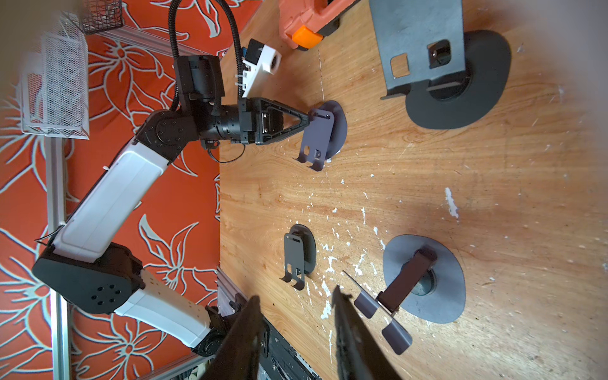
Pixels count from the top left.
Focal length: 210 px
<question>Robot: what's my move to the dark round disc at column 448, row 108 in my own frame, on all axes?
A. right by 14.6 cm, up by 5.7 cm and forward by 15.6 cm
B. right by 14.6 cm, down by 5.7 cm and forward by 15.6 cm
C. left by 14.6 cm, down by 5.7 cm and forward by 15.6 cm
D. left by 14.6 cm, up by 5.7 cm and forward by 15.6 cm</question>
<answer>A</answer>
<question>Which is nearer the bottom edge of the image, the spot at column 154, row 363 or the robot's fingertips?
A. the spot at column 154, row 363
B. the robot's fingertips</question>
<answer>A</answer>
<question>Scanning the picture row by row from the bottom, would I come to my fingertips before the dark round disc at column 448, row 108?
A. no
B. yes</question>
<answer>B</answer>
